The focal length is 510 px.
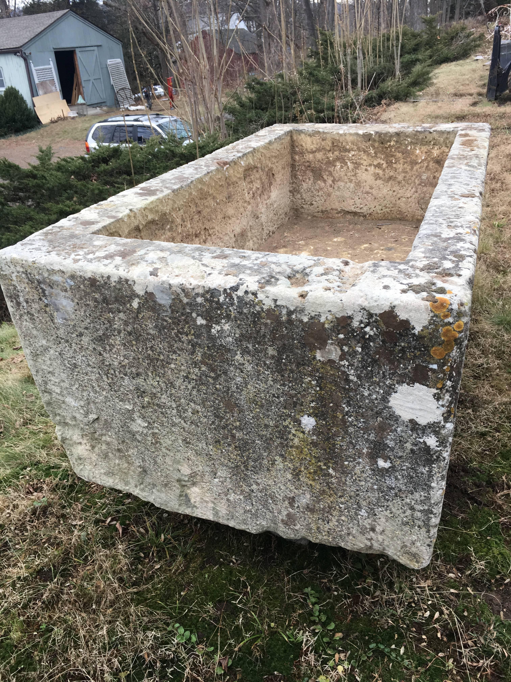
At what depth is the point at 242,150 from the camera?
292 cm

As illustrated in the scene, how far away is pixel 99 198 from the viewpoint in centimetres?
540

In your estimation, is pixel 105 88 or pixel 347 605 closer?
pixel 347 605

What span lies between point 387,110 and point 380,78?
1.73 metres

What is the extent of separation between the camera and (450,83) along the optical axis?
1134 cm

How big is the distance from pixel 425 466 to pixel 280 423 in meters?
0.41

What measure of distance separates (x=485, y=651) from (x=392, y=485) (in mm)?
699

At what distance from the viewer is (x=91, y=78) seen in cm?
2053

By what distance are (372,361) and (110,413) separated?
101 centimetres

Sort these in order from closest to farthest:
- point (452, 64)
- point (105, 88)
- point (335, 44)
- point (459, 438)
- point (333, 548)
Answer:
point (333, 548), point (459, 438), point (335, 44), point (452, 64), point (105, 88)

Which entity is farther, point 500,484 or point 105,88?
point 105,88

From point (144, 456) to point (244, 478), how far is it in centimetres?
40

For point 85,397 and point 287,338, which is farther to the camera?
point 85,397

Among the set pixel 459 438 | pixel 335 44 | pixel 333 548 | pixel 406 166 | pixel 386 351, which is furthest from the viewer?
pixel 335 44

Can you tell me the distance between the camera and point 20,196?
19.7ft

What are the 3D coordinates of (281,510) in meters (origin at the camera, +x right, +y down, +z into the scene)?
(0.09, 0.56, 1.69)

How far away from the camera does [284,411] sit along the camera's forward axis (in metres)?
1.47

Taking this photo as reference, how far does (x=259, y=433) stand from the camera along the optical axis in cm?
156

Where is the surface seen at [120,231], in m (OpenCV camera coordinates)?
(-0.53, -0.43, 1.99)

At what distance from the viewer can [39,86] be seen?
18.8 metres

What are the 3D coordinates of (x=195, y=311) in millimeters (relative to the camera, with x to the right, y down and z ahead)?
(-170, -83, 1440)

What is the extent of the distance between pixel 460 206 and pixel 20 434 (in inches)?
102

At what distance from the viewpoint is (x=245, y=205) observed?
3.00 m
